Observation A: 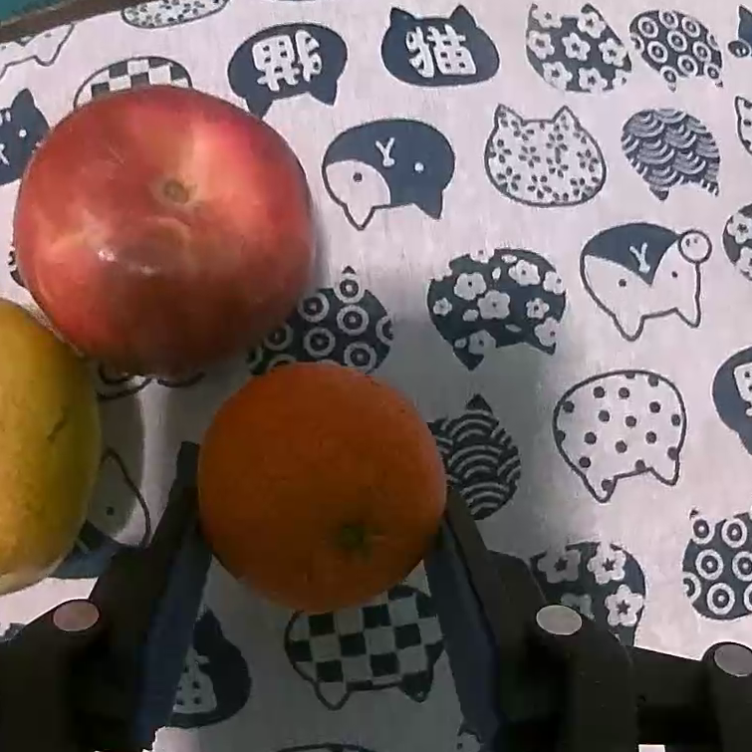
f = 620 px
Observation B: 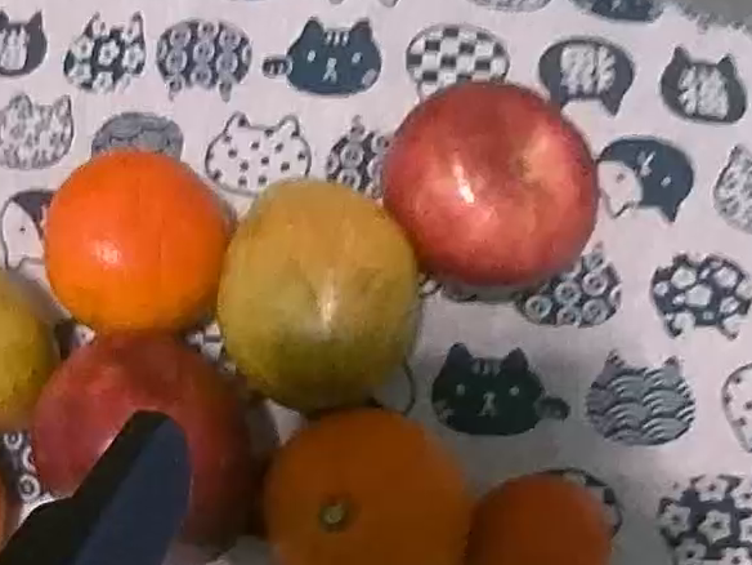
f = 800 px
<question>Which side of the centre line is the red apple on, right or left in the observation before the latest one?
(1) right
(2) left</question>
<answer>2</answer>
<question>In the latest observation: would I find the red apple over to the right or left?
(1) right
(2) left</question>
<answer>1</answer>
